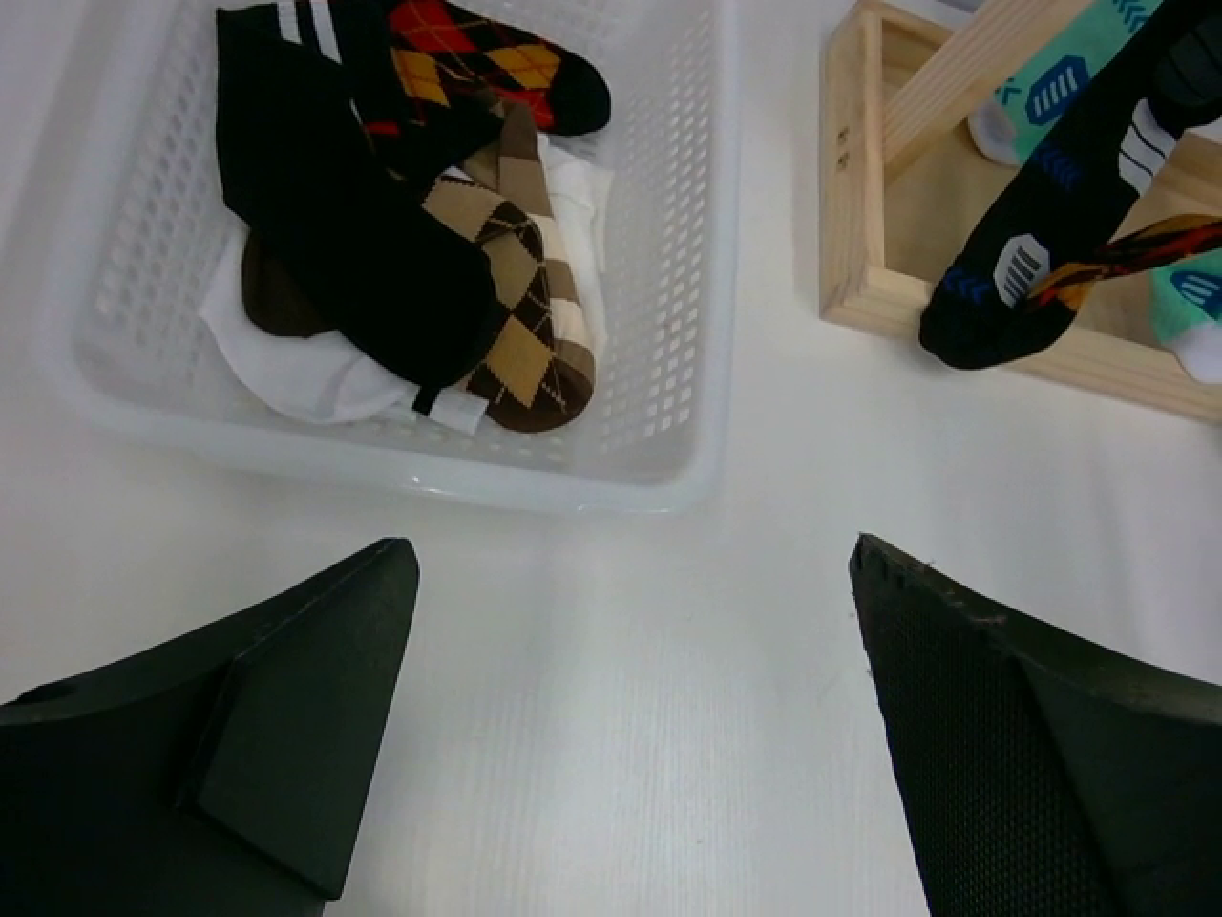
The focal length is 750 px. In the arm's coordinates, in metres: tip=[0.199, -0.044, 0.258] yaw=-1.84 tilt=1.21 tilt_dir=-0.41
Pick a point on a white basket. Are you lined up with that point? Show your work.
White basket: at (128, 354)
Going straight down, the gripper lands at: (465, 645)
Offset right in the picture ≈ -0.151 m
Offset up in the picture ≈ 0.106 m
Picture right, in the arm's axes = (cos(yaw), sin(yaw)) = (cos(-1.84), sin(-1.84)) = (-0.266, -0.964)
Picture up, in the arm's axes = (-sin(yaw), cos(yaw)) = (0.964, -0.266)
Move = offset right × picture right + offset up × picture up = -0.151 × (-0.266, -0.964) + 0.106 × (0.964, -0.266) = (0.142, 0.117) m
Target = tip + move = (0.199, -0.044) + (0.142, 0.117) = (0.341, 0.073) m
Distance to move = √(0.142² + 0.117²) = 0.184 m
Lined up (within 0.02 m)? 0.184 ≥ 0.02, so no
